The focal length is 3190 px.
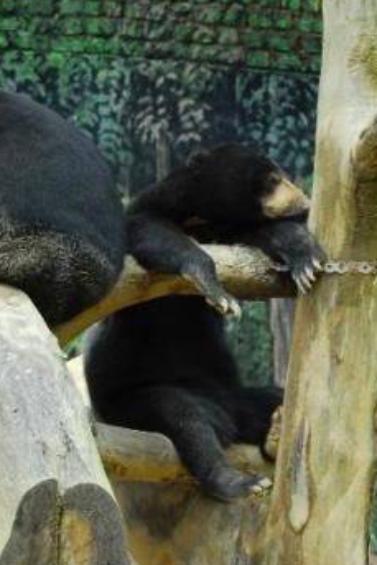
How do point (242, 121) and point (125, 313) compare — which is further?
point (242, 121)

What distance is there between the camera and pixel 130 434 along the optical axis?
28.0ft

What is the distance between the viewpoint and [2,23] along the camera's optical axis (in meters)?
16.9

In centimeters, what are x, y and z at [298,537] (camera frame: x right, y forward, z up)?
(27, 790, -63)

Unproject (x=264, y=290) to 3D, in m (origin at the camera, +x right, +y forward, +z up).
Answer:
(0.21, 8.83, -0.02)

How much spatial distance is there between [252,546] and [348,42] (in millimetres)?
1502

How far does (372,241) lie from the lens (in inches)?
303

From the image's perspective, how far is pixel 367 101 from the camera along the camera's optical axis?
24.3ft

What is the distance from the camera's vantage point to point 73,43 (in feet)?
54.9

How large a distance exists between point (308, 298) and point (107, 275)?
22.9 inches

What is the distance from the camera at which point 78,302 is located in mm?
8004

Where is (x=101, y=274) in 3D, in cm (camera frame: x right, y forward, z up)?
(-22, 810, 2)

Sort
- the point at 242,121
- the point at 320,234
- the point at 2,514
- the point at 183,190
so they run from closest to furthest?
the point at 2,514 < the point at 320,234 < the point at 183,190 < the point at 242,121

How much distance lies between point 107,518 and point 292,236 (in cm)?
266

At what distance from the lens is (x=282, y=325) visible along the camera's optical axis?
15916 millimetres

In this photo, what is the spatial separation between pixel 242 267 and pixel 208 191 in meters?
0.83

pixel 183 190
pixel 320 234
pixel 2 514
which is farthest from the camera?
pixel 183 190

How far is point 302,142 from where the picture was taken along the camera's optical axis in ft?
51.9

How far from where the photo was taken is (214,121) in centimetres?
1621

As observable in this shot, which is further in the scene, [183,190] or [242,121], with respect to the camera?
[242,121]

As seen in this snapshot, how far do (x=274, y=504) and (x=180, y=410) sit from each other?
1261mm

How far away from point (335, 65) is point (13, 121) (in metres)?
1.36

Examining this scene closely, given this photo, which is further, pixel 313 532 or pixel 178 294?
pixel 178 294
